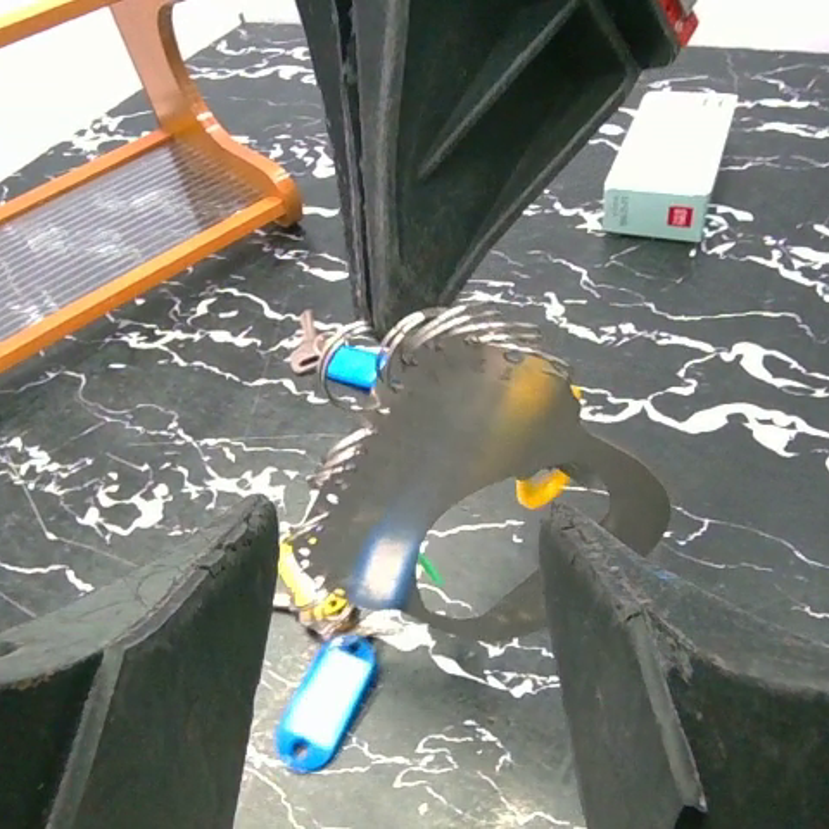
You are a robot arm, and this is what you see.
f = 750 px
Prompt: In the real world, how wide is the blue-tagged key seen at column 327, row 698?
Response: Maybe 2.3 centimetres.

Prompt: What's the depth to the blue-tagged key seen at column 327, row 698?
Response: It's 26.7 centimetres away.

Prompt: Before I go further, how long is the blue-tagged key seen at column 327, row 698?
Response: Maybe 5.1 centimetres.

